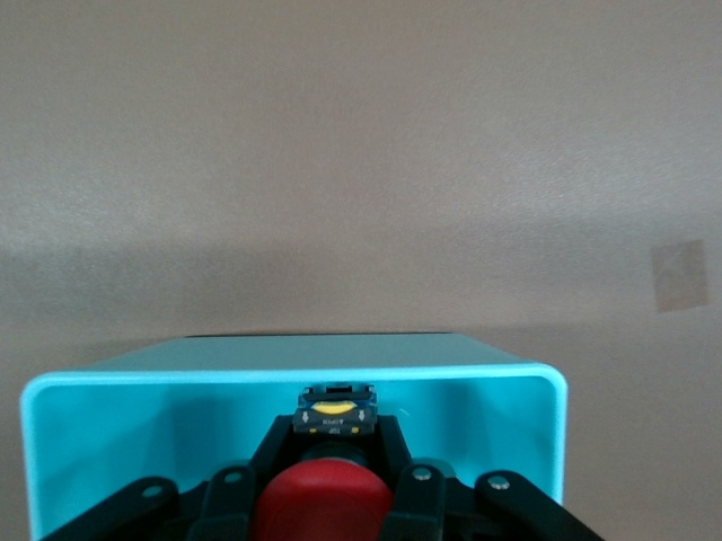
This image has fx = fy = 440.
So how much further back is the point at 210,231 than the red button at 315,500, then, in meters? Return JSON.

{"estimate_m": 0.085}

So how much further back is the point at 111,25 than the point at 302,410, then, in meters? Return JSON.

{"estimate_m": 0.036}

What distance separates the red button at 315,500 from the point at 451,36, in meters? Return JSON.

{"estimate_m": 0.175}

